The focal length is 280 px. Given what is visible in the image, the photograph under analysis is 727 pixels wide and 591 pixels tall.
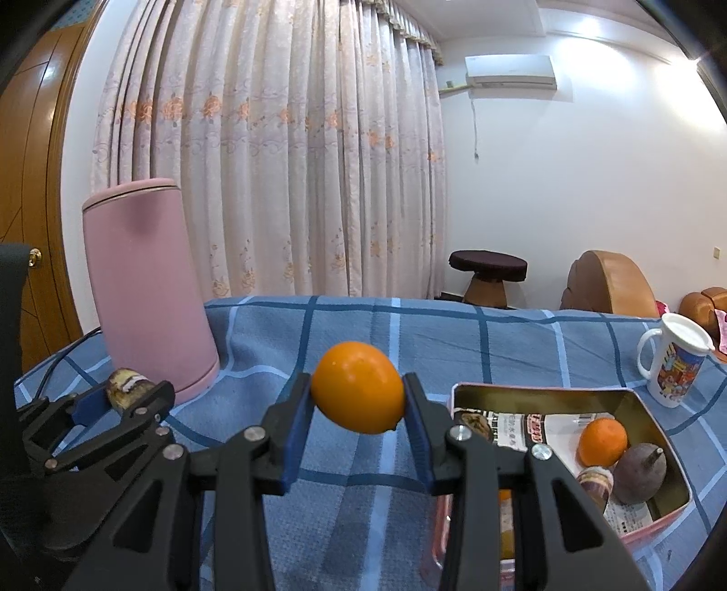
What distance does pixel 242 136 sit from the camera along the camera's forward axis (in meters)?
0.877

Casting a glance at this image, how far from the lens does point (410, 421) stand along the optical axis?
9.3cm

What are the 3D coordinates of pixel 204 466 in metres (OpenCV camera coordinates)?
(-0.044, 0.045, 0.063)

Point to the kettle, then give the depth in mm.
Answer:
(146, 281), 204 mm

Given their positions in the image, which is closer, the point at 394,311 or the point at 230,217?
the point at 394,311

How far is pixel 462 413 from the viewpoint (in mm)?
198

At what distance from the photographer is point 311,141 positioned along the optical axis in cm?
116.7

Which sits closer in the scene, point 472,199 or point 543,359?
point 543,359

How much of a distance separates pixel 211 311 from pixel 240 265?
776 millimetres

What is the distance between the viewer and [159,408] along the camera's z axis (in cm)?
12.3

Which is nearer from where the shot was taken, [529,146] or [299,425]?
[299,425]

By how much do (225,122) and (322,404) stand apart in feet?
3.858

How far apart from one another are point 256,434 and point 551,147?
2620mm

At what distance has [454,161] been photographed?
7.121 ft

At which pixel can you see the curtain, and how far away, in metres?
(281, 150), 1.024 metres

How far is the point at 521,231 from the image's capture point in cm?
203.3

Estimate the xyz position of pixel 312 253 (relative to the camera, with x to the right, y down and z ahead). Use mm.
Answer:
(-211, -288, 1367)

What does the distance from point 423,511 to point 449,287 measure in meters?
2.590

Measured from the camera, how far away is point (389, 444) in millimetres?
197
